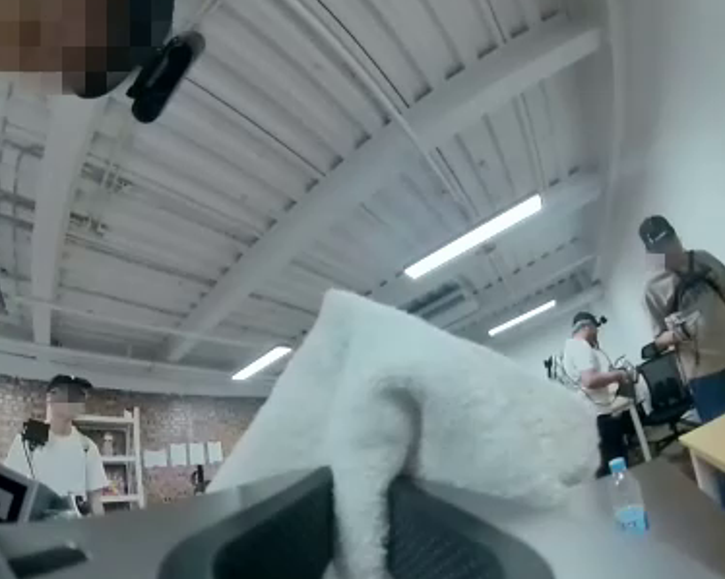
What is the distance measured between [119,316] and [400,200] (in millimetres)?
3443

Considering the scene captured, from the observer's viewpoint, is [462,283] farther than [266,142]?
Yes

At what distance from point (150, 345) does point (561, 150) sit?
18.302 ft

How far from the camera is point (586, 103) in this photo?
1.943 meters

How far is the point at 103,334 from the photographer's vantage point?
121.60 inches

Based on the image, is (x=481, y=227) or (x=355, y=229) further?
(x=355, y=229)

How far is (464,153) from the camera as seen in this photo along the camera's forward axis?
7.626ft

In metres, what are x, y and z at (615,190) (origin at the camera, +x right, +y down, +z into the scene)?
(2.620, -1.101, 2.457)

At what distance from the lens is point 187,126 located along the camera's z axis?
62.72 inches

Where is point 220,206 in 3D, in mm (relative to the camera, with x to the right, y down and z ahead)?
(-1126, -679, 2189)

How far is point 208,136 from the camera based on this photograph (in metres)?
1.694

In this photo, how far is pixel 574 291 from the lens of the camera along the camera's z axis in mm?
4696

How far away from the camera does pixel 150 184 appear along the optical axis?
1.817 m

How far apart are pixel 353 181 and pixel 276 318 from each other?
8.009 ft

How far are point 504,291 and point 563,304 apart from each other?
48.01 inches

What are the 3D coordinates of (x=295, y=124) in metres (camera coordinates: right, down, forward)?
(-0.437, -1.093, 1.810)

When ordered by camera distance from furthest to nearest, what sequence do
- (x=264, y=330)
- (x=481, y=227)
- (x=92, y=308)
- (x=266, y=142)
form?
(x=264, y=330)
(x=92, y=308)
(x=481, y=227)
(x=266, y=142)

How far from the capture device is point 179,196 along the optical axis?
198.6 cm

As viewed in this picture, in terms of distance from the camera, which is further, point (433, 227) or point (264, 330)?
point (264, 330)

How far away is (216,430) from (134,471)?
4.505 feet

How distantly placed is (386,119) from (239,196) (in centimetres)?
123.3

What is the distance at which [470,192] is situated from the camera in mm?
2763

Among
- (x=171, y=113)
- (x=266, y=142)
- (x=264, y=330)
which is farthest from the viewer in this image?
(x=264, y=330)
